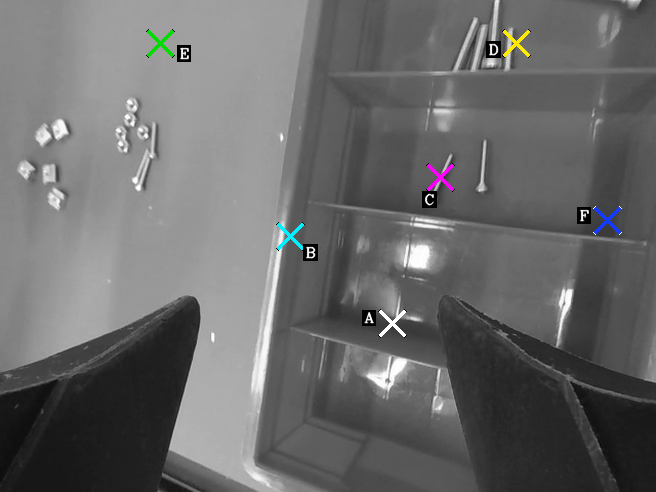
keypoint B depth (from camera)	24 cm
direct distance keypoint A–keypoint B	11 cm
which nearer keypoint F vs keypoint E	keypoint F
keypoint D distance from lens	26 cm
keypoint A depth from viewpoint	29 cm
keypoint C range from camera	28 cm
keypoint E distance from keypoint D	32 cm
